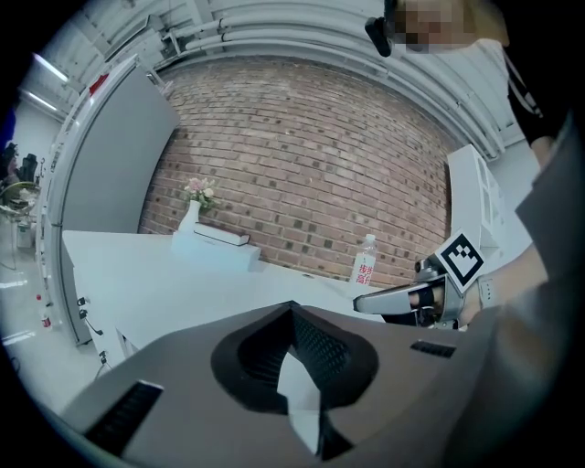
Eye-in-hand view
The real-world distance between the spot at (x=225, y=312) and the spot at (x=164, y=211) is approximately 88 cm.
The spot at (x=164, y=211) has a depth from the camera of 68 cm.
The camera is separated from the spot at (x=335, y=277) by 71 cm.
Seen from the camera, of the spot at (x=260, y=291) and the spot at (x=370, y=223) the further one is the spot at (x=370, y=223).
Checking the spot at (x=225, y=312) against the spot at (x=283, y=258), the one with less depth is the spot at (x=225, y=312).
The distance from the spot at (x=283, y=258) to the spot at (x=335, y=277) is 30 cm.
